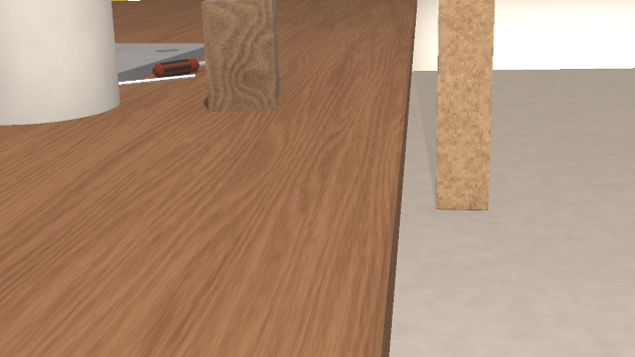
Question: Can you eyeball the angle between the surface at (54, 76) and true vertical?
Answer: 1 degree

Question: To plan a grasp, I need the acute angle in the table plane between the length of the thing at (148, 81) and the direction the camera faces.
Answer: 65 degrees

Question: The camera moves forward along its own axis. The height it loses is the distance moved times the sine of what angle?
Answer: 17 degrees

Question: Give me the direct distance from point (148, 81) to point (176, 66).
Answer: 1.3 inches

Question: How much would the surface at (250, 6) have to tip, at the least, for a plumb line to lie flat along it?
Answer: 1 degree

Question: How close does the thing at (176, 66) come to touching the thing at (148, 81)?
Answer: 0.3 inches

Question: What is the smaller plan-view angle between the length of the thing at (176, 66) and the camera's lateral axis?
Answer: 45 degrees

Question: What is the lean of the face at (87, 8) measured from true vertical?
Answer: 0 degrees

